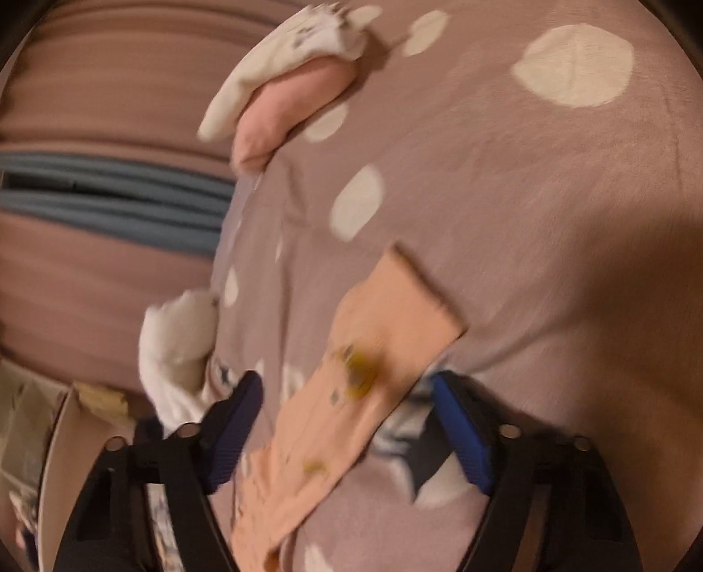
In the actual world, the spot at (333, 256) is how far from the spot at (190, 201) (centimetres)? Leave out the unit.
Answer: 102.9
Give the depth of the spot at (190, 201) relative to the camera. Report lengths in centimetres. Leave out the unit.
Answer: 98.5
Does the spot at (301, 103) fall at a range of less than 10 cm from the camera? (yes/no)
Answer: no
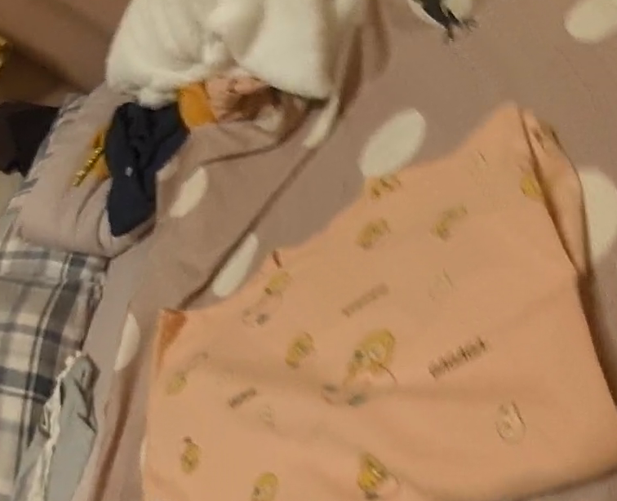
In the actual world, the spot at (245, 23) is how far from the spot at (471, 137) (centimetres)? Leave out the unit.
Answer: 29.3
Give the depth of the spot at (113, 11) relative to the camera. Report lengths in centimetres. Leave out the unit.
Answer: 123.8
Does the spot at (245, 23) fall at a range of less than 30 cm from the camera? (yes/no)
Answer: no
